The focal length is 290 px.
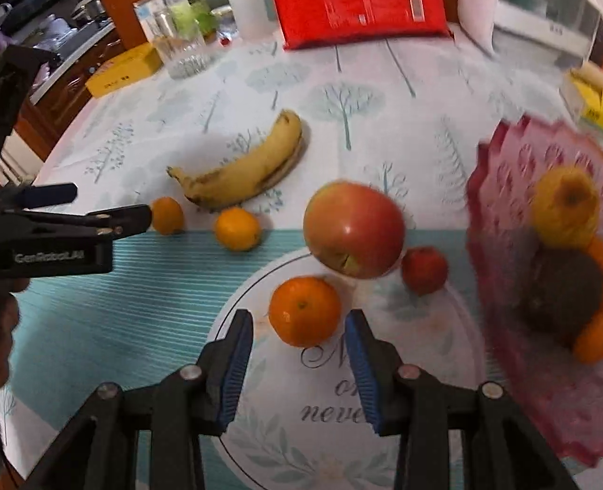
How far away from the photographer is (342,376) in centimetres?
17.7

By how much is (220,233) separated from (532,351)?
0.799ft

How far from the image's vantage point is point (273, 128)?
0.26 m

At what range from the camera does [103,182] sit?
30.6cm

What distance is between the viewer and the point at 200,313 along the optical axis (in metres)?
0.21

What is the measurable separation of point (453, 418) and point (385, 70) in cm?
39.4

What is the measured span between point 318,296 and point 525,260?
0.559 ft

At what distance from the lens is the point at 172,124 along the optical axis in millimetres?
332

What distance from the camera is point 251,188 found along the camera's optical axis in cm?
23.6

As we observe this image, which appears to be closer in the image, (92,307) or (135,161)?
(92,307)

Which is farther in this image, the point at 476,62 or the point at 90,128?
the point at 90,128

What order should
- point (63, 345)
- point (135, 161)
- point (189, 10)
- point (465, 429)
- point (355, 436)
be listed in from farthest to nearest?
point (189, 10) > point (135, 161) > point (63, 345) > point (355, 436) > point (465, 429)

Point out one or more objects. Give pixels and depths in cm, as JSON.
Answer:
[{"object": "red packet", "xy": [359, 3], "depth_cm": 30.9}, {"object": "worktop", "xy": [213, 116], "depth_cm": 32.4}]

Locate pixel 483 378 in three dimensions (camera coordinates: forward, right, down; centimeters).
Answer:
(15.8, 12.9, 9.4)

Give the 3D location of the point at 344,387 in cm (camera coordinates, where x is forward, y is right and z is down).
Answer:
(17.3, 2.8, 9.5)

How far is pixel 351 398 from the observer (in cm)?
16.9

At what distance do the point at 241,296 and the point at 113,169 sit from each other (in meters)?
0.27

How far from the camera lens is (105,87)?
44.0 centimetres
